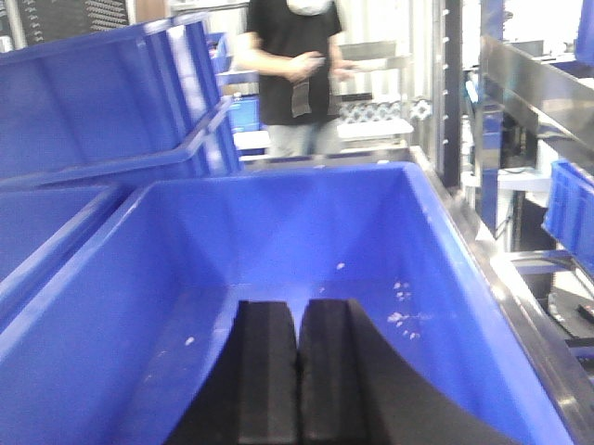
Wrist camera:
Question: Find the distance between the surface at (13, 276) and the camera. (Unit: cm) Format: JSON
Answer: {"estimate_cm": 40.8}

Question: Estimate how far from the lens the surface at (211, 138) is. (Unit: cm) Format: JSON
Answer: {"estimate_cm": 73.5}

Question: How far from the surface at (176, 129) is the surface at (83, 231) in cm? Format: JSON
Answer: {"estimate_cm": 19.3}

Question: Could you estimate how far the surface at (176, 129) is from the camera in cm? Format: JSON
Answer: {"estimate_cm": 63.4}

Question: Need to know if the surface at (253, 193) is further from the camera than the surface at (83, 231). Format: JSON
Answer: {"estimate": true}

Question: What is the distance between the camera and the surface at (345, 332) in cm? Format: JSON
Answer: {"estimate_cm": 9.8}

